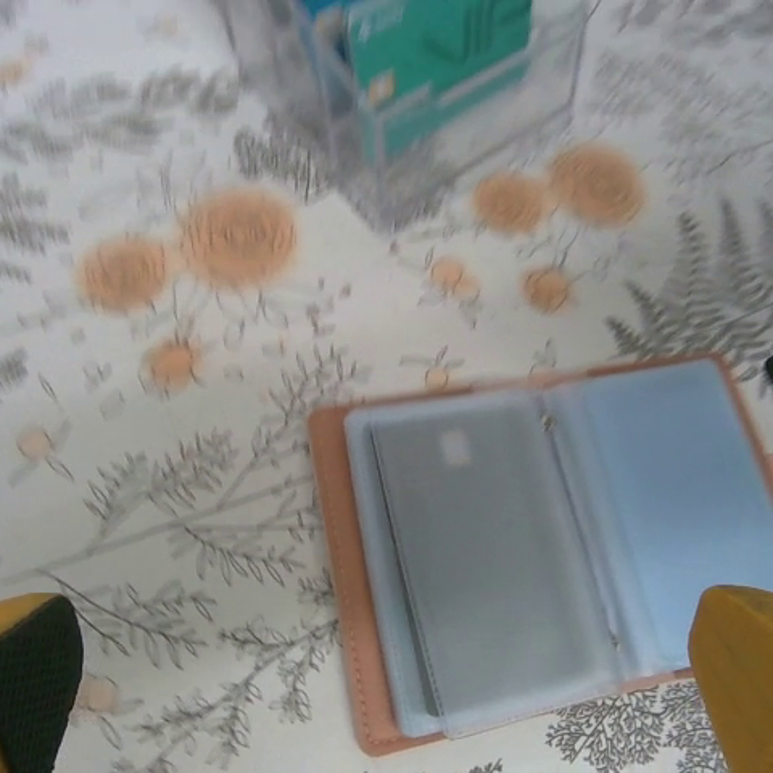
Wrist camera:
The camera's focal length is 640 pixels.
### In the wrist-mounted camera's picture, how far above or below the tool's aim does the small box seen at (425, 82) appear? Answer in a sentence.
The small box seen at (425, 82) is 73 mm up.

### tool tip to the card holder seen at (667, 483), distance please
Tell me briefly.
158 mm.

### Can you tell me the distance from the gripper's fingers to the grey credit card seen at (482, 546)? Tell me briefly.
roughly 110 mm

### does the tool need to go right to center on the small box seen at (425, 82)
yes

### How far ahead of the fingertips is the small box seen at (425, 82), measured along the gripper's pointing direction? Tell me briefly.
191 mm ahead.

